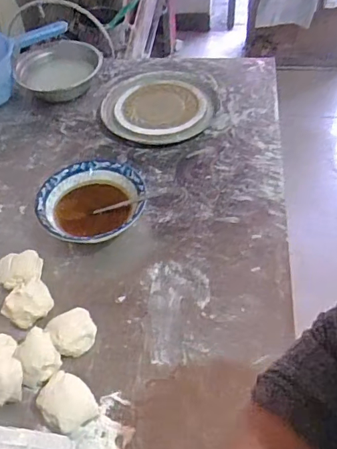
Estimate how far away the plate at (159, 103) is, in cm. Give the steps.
Edge pixels: (99, 108), (218, 108)
Physical size ≈ 24.9 cm
Size in the image = 218 - 99 = 119 px
Focal length ≈ 480 px
Distance = focal length · physical size / size in the image = 480 · 24.9 / 119 = 100.4 cm
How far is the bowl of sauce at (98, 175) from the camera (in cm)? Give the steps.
Edge pixels: (35, 201), (146, 201)
Physical size ≈ 18.1 cm
Size in the image = 146 - 35 = 111 px
Distance = focal length · physical size / size in the image = 480 · 18.1 / 111 = 78.3 cm
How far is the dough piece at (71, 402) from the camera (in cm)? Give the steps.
Edge pixels: (49, 379), (82, 426)
Physical size ≈ 7.0 cm
Size in the image = √((82 - 49)² + (426 - 379)²) = 57 px
Distance = focal length · physical size / size in the image = 480 · 7.0 / 57 = 58.9 cm
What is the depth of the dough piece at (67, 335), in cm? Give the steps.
Edge pixels: (53, 344), (94, 322)
Physical size ≈ 6.2 cm
Size in the image = √((94 - 53)² + (344 - 322)²) = 47 px
Distance = focal length · physical size / size in the image = 480 · 6.2 / 47 = 63.3 cm
